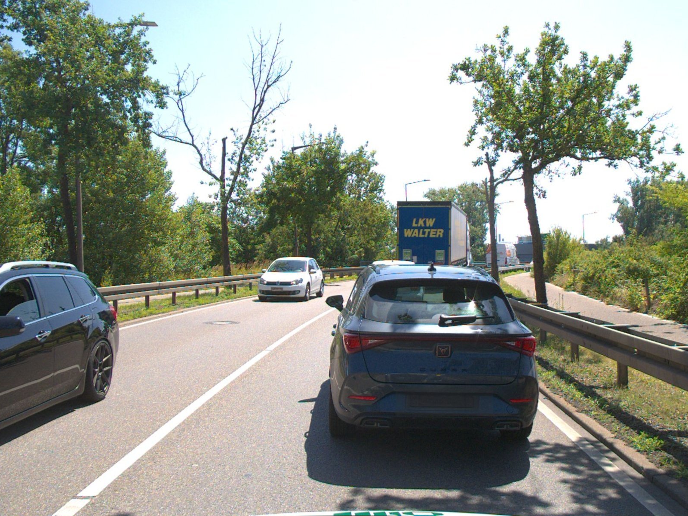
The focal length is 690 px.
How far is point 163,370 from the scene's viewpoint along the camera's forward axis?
30.8ft

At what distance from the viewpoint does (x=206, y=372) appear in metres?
9.22

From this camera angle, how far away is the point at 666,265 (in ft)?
69.6

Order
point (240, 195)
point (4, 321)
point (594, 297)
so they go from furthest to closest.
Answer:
point (240, 195)
point (594, 297)
point (4, 321)

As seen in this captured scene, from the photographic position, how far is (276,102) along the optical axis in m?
28.3

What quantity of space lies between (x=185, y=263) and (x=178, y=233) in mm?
1511

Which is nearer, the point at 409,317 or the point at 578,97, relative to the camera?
the point at 409,317

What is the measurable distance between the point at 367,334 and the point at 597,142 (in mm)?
10506

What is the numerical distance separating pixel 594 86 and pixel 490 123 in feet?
12.3

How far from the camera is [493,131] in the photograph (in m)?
17.3

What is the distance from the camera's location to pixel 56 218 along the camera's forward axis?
29.0 meters

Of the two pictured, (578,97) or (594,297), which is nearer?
(578,97)

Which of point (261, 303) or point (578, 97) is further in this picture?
point (261, 303)

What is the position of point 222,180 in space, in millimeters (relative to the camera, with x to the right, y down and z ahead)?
(-4988, -3002, 28410)

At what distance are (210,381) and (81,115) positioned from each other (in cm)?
1023

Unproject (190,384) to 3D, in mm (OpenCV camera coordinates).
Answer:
(-1836, 1447, 8344)

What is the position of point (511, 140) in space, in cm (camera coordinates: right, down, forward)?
(366, -244, 1510)

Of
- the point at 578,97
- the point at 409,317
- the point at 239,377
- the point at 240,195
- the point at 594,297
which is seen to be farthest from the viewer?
the point at 240,195

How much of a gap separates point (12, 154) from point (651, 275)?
37.4 m

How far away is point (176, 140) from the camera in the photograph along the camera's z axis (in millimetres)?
26441

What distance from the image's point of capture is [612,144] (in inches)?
554

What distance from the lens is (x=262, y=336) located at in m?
13.4

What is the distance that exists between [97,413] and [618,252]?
24389 millimetres
